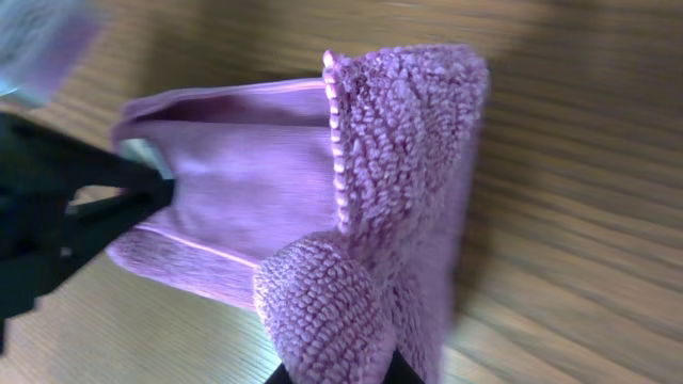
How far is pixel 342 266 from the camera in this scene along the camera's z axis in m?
0.082

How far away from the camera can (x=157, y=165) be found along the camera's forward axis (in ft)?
0.620

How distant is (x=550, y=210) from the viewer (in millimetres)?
135

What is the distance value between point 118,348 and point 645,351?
298 mm

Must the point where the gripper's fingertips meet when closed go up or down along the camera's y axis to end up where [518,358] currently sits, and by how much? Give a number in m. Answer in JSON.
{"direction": "down", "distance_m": 0.036}

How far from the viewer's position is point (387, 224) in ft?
0.341

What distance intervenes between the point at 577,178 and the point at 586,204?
0.034ft

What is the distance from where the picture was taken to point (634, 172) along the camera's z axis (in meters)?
0.124

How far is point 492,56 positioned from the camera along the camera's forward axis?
13.6cm

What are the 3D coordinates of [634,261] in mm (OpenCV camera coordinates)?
(109, 26, 126)

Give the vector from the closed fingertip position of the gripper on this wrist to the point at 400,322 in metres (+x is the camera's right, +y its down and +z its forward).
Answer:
(0.021, 0.010, 0.023)

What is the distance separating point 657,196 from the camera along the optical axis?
0.122 meters

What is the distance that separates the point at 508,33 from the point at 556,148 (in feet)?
0.158

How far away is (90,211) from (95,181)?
0.033 meters

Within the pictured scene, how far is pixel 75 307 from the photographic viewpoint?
25.8 centimetres

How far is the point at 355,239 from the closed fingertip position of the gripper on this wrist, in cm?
2.2

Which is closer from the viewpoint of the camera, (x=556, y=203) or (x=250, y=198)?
(x=556, y=203)

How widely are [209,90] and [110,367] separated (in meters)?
0.217

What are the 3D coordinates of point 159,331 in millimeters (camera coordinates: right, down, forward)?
(-117, 93, 226)

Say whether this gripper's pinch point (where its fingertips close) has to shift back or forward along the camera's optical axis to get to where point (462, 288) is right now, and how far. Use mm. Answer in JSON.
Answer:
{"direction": "forward", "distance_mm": 56}

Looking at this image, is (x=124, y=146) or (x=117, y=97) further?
(x=117, y=97)

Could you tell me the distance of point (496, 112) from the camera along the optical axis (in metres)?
0.138

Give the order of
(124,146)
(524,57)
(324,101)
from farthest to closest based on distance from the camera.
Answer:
1. (124,146)
2. (324,101)
3. (524,57)

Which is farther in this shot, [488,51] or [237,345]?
[237,345]

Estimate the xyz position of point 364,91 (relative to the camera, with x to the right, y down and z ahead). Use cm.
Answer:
(0.8, -3.0, 10.5)

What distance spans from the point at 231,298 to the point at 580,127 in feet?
0.585

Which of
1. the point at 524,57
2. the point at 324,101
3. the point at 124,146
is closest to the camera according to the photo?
the point at 524,57
